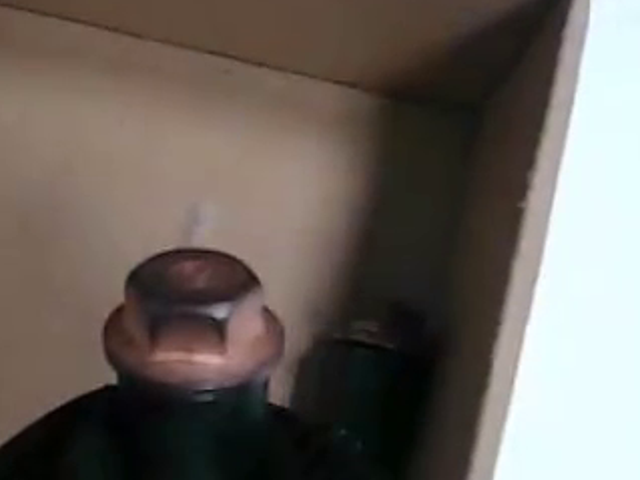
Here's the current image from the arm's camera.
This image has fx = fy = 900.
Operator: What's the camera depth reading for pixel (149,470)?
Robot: 12.0 cm or so.
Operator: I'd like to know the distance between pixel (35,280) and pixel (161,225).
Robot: It's about 3.1 cm.
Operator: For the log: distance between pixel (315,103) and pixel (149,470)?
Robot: 11.7 cm or so.
